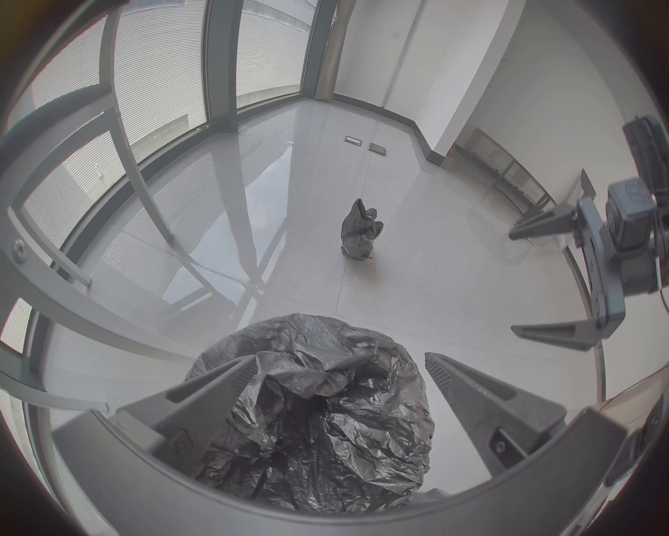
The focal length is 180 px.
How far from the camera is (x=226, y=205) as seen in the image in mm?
514

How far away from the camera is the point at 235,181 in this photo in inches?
22.94

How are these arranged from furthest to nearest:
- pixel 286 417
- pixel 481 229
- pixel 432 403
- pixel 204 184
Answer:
pixel 481 229
pixel 204 184
pixel 432 403
pixel 286 417

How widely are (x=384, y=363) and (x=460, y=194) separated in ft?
4.323

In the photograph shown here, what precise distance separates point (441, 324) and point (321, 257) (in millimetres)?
408

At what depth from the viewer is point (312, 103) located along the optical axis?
1412 millimetres

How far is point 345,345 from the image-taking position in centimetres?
14.4

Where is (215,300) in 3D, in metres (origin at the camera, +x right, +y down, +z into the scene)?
(-0.278, 0.074, 0.371)

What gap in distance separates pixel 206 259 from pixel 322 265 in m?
0.315

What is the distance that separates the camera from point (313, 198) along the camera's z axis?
61.9 cm

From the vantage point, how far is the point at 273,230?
508 millimetres

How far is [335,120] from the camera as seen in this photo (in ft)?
3.952

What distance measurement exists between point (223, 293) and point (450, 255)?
2.552 ft

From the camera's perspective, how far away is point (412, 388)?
0.150 meters

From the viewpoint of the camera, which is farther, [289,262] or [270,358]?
[289,262]

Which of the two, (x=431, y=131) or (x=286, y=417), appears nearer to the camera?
(x=286, y=417)

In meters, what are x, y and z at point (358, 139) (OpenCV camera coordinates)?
(0.156, -0.875, 1.050)

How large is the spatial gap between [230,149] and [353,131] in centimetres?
88.8

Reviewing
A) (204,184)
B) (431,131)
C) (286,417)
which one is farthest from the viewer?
(431,131)

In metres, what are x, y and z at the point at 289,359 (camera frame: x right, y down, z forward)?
(-0.038, 0.075, 0.137)

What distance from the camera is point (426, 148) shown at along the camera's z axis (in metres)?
1.228

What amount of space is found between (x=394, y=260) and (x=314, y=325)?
1.491 feet

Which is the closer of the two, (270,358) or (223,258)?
(270,358)
